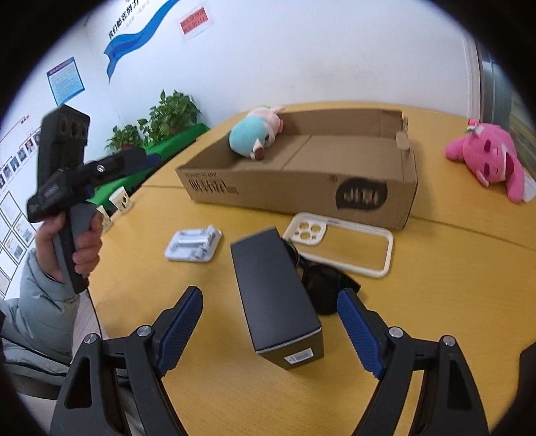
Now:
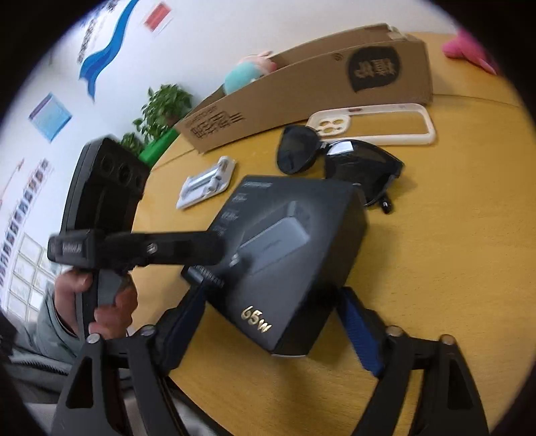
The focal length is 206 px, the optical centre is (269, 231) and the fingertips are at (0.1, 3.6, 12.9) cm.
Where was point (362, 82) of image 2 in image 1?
[346, 204]
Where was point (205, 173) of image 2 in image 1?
[194, 236]
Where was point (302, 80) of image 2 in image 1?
[295, 185]
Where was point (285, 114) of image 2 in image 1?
[275, 204]
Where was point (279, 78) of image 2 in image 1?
[276, 177]
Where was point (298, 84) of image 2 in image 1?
[291, 187]
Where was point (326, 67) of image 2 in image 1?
[320, 183]
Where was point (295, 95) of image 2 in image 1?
[286, 194]
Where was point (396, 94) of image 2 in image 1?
[372, 218]
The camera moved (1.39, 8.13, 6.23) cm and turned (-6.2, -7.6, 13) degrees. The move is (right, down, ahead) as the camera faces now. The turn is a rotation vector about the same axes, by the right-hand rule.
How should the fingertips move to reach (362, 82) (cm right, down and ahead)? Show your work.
Same point in image 1: (346, 204)
Lens distortion: too large to triangulate
Depth by eye ≈ 17.3 cm
Right of the camera ≈ 10.7 cm
Down from the camera ≈ -17.2 cm
From the fingertips = (right, down, depth) - fingertips = (10.7, -17.2, 17.3) - (0.1, 3.6, 12.9) = (10.6, -20.8, 4.4) cm
Between the fingers? no
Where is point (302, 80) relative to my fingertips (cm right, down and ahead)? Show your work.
Same point in image 1: (295, 185)
Lens distortion: too large to triangulate
Depth by eye ≈ 20.0 cm
Right of the camera ≈ 4.0 cm
Down from the camera ≈ -18.4 cm
From the fingertips = (right, down, depth) - fingertips = (4.0, -18.4, 20.0) - (0.1, 3.6, 12.9) = (3.9, -22.0, 7.1) cm
Between the fingers? no
